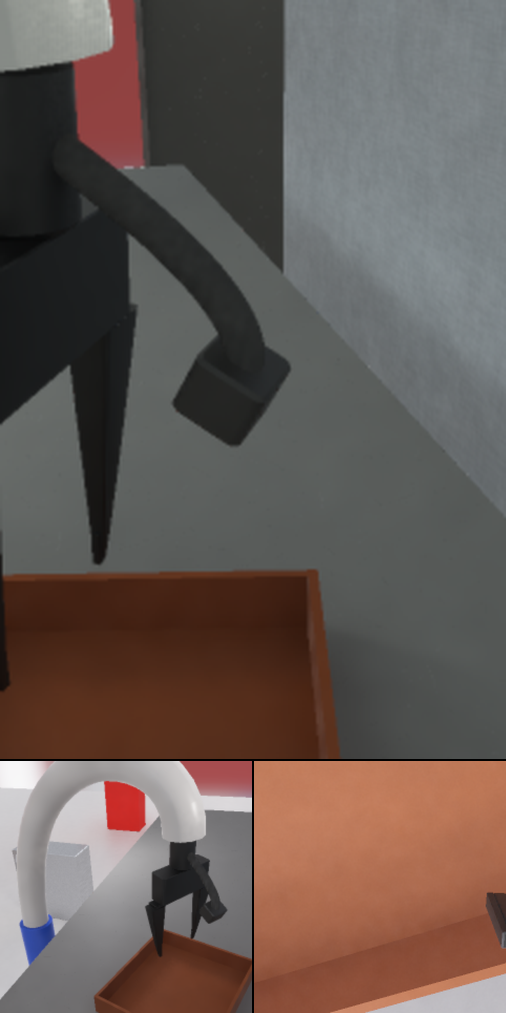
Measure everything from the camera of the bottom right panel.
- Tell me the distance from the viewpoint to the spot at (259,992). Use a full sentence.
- The spot at (259,992) sits 30.4 cm from the camera.
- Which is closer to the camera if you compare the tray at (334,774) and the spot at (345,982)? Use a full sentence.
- The nearer to the camera, of the tray at (334,774) and the spot at (345,982), is the tray at (334,774).
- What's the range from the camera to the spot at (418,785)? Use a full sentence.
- The z-distance from the camera to the spot at (418,785) is 25.0 cm.
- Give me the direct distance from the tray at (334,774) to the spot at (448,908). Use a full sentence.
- The distance from the tray at (334,774) to the spot at (448,908) is 9.1 cm.
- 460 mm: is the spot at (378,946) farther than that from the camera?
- no
